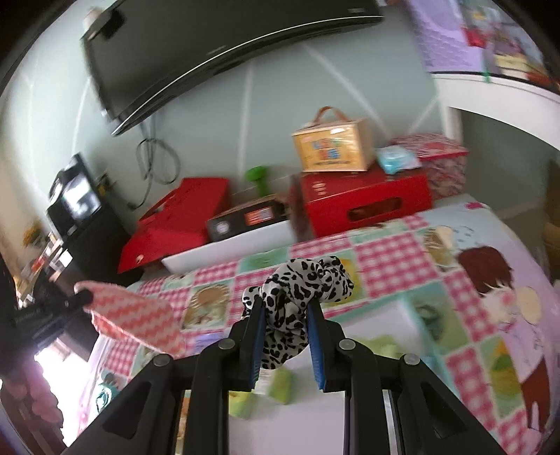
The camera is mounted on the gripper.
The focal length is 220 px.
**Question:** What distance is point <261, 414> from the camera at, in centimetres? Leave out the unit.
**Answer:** 20.6

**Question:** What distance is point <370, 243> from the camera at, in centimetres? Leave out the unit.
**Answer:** 37.3

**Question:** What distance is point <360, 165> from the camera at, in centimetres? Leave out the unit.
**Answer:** 49.5

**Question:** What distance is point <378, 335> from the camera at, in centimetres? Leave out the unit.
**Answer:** 24.1

